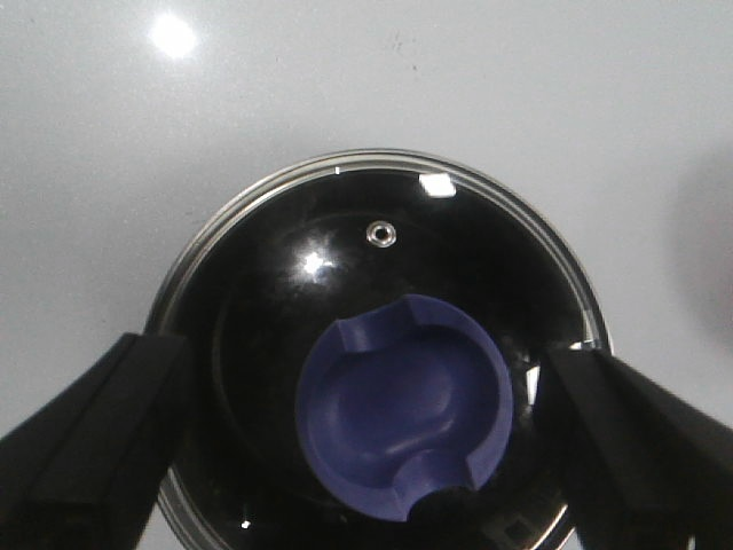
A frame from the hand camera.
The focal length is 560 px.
| the knob at <403, 418> camera distance | 16 cm |
| the point at <677, 195> camera distance | 32 cm |
| the point at <603, 376> camera distance | 10 cm |
